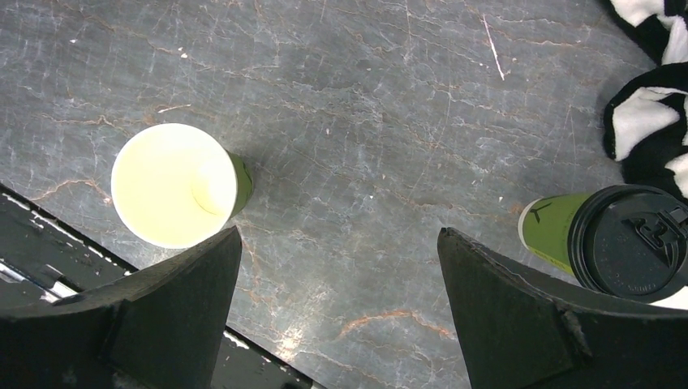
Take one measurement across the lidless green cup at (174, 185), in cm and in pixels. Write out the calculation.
Real size ≈ 8.7 cm
Opposite edges: (130, 230), (217, 143)
Size in the image = √((217 − 130)² + (230 − 143)²) = 123 px
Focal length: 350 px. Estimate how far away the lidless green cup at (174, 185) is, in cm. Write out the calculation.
Depth = focal length × real size ÷ size in the image = 350 × 8.7 ÷ 123 = 24.8 cm
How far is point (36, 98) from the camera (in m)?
0.35
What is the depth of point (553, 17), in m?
0.35
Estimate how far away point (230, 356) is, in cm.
36.2
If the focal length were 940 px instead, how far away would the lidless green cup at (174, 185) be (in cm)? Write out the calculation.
Depth = focal length × real size ÷ size in the image = 940 × 8.7 ÷ 123 = 66.5 cm
